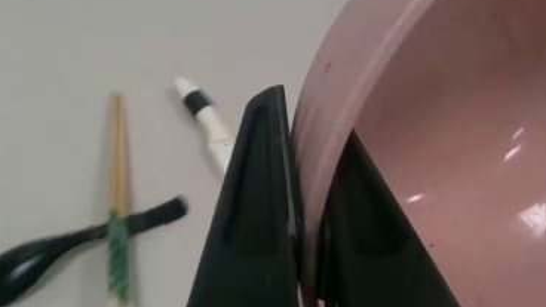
* **range to the black spoon seen at x=14, y=276:** 33 cm
* **the spot at pixel x=144, y=153 vs the spot at pixel x=447, y=22 farther:** the spot at pixel x=144, y=153
* **depth at the white utensil seen at x=205, y=120:** 46 cm
* **closest between the spot at pixel x=505, y=241 and the spot at pixel x=284, y=223:** the spot at pixel x=284, y=223
* **straight-line distance the black spoon seen at x=14, y=276 to the white utensil seen at x=205, y=120:** 21 cm
* **the spot at pixel x=402, y=85 distance to camera:** 13 cm
* **the spot at pixel x=540, y=71 observed depth:** 15 cm
